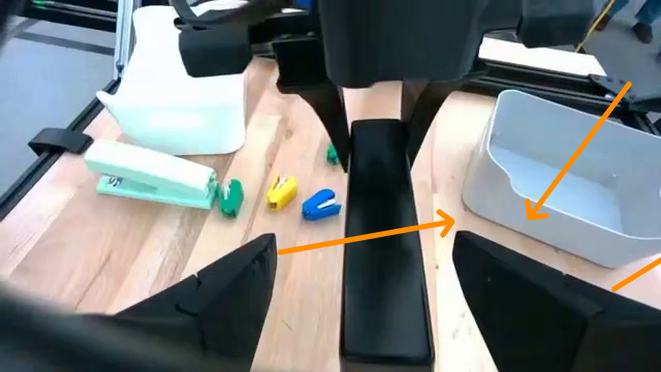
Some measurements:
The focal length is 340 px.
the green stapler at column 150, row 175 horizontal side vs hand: left
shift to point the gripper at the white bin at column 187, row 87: left by 16 cm, up by 3 cm
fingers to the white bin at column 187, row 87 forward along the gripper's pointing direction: 26 cm
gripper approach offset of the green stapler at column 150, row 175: 20 cm
